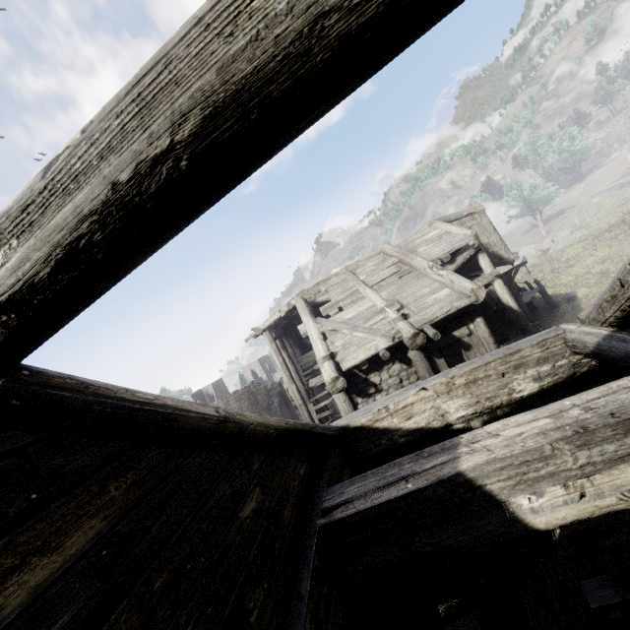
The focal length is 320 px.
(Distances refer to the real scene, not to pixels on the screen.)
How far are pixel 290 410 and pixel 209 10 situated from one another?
34.8 metres

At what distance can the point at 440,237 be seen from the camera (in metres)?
13.0

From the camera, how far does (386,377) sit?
31.2 ft

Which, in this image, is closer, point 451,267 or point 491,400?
point 491,400

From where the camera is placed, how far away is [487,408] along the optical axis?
204 inches

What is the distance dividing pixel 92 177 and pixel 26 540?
1570 millimetres

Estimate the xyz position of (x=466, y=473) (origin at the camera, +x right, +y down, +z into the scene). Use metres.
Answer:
(1.40, 1.47, 2.92)

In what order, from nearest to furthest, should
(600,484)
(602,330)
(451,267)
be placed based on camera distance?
(600,484) → (602,330) → (451,267)

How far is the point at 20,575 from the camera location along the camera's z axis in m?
1.30

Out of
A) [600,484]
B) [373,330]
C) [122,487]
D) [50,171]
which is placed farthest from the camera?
[373,330]

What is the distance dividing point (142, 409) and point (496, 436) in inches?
128

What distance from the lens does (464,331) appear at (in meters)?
9.53

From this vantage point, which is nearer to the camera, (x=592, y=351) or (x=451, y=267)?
(x=592, y=351)

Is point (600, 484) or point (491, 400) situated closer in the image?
point (600, 484)

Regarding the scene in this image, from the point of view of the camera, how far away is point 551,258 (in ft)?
104

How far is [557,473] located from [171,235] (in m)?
3.60

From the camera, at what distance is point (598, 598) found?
547 cm

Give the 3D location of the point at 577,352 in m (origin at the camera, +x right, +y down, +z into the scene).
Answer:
(4.11, 0.59, 4.93)

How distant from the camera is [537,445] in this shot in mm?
2824

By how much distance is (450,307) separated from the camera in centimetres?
903

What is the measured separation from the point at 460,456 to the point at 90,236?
345 cm

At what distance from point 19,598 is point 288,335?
1783 cm

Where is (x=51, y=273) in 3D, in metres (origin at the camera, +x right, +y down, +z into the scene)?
(-1.00, -0.16, 1.19)
